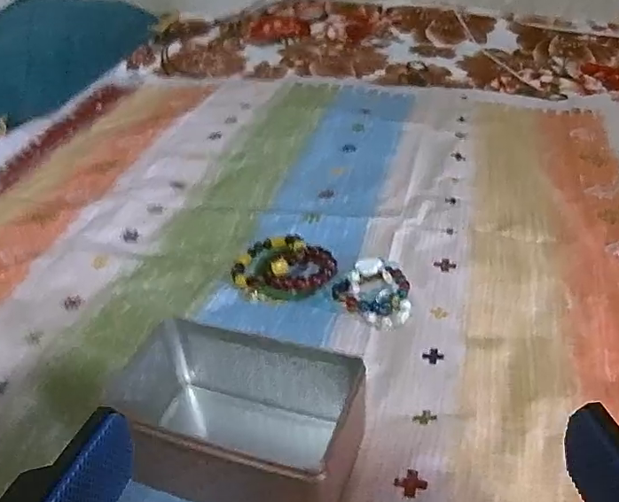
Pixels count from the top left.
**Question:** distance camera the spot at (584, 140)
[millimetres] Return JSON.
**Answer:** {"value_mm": 705}

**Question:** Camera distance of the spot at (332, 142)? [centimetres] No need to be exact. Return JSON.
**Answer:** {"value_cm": 71}

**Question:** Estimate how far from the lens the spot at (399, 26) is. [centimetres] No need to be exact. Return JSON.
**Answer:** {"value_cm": 104}

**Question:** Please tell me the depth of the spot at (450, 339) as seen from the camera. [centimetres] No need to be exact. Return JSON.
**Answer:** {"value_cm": 41}

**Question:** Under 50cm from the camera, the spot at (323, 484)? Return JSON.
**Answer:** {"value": true}

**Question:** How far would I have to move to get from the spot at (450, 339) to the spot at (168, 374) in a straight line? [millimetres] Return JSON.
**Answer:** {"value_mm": 214}

